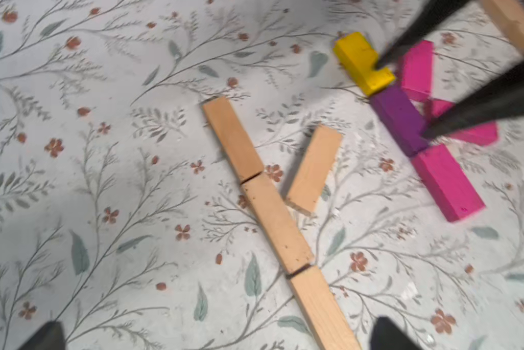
Sideways adjustment for the purple block at <401, 119>? (Unit: inches)
Close to 6.7in right.
How far do the fingertips need to slide left or right to match up with the yellow block at <360, 61>? (Unit: inches)
It's 5.6in right.
How deep is the yellow block at <360, 61> relative to the fingertips, in the gripper's pointing direction? (Unit: inches)
Roughly 10.6in.
